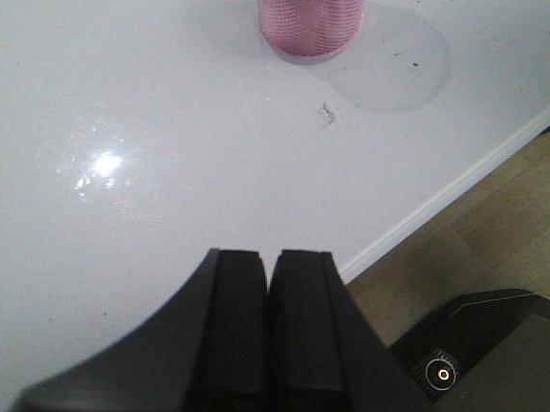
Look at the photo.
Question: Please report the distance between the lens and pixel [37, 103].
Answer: about 35.9 cm

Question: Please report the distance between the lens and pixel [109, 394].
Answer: about 6.5 cm

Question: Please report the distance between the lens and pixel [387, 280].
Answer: about 109.2 cm

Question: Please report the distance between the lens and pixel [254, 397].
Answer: about 7.3 cm

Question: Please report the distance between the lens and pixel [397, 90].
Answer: about 34.1 cm

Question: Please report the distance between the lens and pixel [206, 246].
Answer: about 31.8 cm

